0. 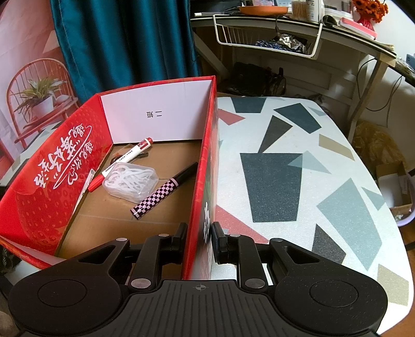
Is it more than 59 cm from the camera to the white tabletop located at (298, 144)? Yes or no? no
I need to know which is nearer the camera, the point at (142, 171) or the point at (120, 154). the point at (142, 171)
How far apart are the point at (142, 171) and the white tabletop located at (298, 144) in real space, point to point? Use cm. 28.8 cm
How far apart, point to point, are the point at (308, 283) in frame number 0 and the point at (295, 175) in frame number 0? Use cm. 26.5 cm
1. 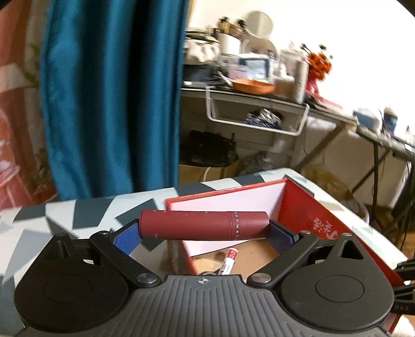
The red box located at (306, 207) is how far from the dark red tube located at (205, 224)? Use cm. 23.5 cm
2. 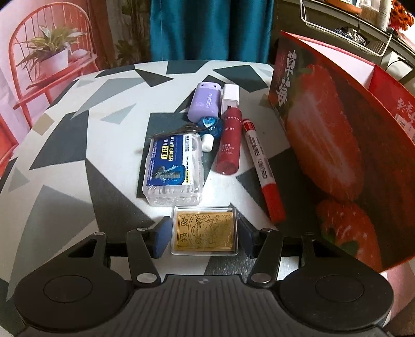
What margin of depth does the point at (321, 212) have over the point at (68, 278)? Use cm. 11.1 cm
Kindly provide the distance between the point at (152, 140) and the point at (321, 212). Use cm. 18.6 cm
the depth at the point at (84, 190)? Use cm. 18.6 cm
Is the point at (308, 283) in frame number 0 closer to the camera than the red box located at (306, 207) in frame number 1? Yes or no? yes
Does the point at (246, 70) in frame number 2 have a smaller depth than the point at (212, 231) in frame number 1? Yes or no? no
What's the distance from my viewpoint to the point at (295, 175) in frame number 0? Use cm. 28.5 cm
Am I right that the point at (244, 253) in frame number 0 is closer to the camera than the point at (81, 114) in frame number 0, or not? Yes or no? yes
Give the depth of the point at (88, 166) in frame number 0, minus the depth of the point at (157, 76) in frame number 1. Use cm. -11.3 cm
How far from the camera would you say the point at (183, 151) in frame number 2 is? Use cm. 18.4 cm
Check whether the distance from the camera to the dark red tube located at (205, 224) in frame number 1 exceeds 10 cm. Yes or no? yes
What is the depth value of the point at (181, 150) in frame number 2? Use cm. 18.5 cm
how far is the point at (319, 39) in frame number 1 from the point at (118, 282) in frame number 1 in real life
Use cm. 130.2 cm
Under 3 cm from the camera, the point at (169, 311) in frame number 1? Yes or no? no
